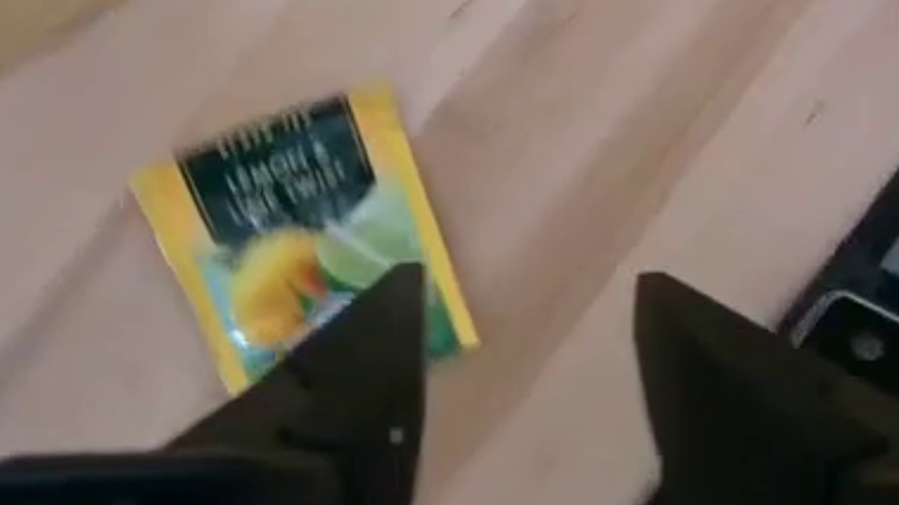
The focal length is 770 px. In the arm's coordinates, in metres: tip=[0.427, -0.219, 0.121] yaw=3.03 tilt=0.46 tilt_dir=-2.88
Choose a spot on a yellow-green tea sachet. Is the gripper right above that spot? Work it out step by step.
Yellow-green tea sachet: at (300, 231)
Where the gripper would land: (351, 178)
Gap right in the picture: about -0.014 m
Gap up in the picture: about -0.014 m
Picture right, in the arm's axes = (cos(yaw), sin(yaw)) = (cos(3.03), sin(3.03)) = (-0.994, 0.111)
Picture up, in the arm's axes = (-sin(yaw), cos(yaw)) = (-0.111, -0.994)
Move = gap right * picture right + gap up * picture up = -0.014 * (-0.994, 0.111) + (-0.014) * (-0.111, -0.994) = (0.015, 0.012) m
Target = tip + move = (0.427, -0.219) + (0.015, 0.012) = (0.442, -0.207) m
Distance to move = sqrt(0.015^2 + 0.012^2) = 0.019 m
Lined up (within 0.02 m)? 0.019 < 0.02, so yes
